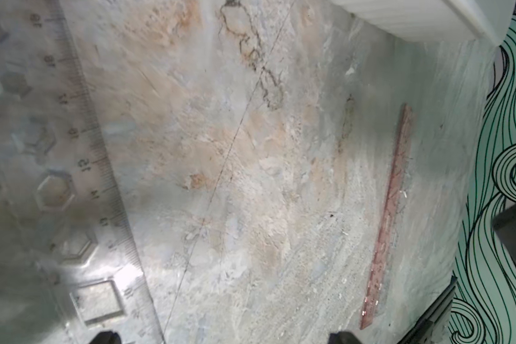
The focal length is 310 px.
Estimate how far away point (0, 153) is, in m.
0.085
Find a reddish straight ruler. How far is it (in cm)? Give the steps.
Position in the image: (404, 128)
Edge pixels: (367, 327), (410, 108)
Apparent size = √((410 - 367)² + (327 - 108)²) = 223 px
Physical size ≈ 21.0 cm
Depth = focal length × physical size / apparent size = 310 × 21.0 / 223 = 29.2 cm
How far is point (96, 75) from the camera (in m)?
0.099
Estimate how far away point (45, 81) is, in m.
0.090
